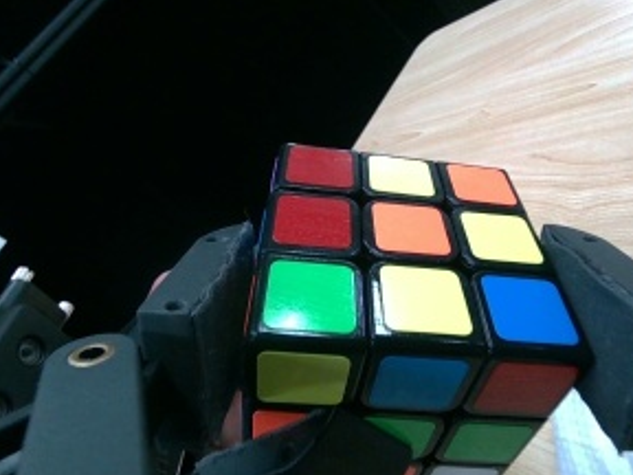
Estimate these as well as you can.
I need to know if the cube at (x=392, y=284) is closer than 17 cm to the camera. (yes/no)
yes
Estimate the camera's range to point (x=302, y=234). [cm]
~8.8 cm
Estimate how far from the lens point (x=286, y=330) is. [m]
~0.072 m
